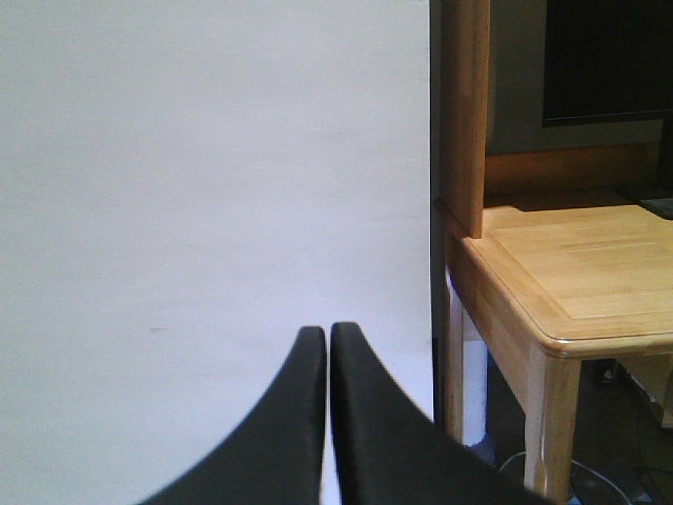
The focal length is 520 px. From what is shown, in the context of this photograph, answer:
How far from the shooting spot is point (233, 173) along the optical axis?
30.94 inches

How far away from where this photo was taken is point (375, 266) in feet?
2.75

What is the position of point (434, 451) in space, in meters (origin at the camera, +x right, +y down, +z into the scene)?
(0.014, 0.029, 0.070)

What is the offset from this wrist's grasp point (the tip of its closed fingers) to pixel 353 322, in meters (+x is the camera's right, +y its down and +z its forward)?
(0.043, 0.122, 0.746)

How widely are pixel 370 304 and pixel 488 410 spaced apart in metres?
0.63

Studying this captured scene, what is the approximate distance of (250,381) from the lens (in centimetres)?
91.2

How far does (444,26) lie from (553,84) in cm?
20.0

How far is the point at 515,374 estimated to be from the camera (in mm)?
649

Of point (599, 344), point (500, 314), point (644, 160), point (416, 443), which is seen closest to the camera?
point (416, 443)

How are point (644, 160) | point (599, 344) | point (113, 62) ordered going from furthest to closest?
point (644, 160) → point (113, 62) → point (599, 344)

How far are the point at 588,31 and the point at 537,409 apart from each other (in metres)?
0.57

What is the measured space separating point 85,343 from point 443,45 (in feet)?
2.57

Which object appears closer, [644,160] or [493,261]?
[493,261]

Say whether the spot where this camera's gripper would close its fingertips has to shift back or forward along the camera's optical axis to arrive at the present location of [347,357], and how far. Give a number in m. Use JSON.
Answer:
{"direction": "back", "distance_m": 0.020}

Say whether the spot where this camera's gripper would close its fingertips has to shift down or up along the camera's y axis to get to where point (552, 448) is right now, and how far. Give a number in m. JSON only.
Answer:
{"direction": "down", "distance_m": 0.219}

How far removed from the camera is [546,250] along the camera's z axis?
75.6 cm

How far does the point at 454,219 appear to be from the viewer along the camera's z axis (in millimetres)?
895

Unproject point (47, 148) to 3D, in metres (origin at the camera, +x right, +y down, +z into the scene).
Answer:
(-0.412, -0.121, 0.774)

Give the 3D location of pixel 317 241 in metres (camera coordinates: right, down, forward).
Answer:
(-0.017, 0.017, 0.823)

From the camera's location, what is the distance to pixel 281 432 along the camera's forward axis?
75 mm

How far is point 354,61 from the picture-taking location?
0.73m

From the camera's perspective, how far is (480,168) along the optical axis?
0.78 metres

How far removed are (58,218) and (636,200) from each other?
3.158 ft

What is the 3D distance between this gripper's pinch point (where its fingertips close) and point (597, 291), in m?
0.61

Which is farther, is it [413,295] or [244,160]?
[413,295]

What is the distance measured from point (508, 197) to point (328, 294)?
1.365 feet

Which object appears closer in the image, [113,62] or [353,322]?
[113,62]
